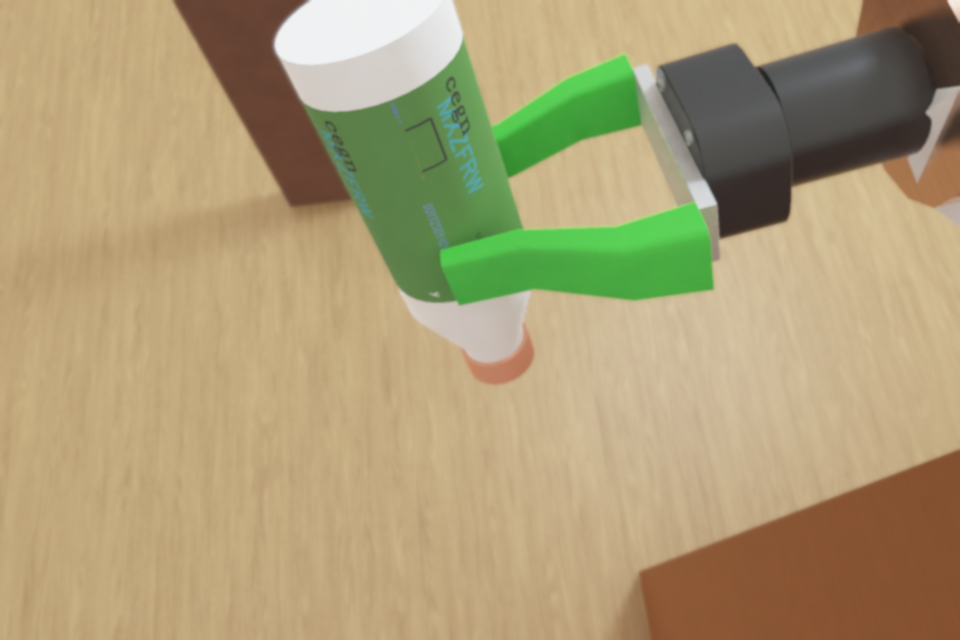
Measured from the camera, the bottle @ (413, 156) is 224 millimeters away.
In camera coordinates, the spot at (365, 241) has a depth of 1490 millimeters.
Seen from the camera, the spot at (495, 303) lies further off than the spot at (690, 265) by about 49 millimeters.
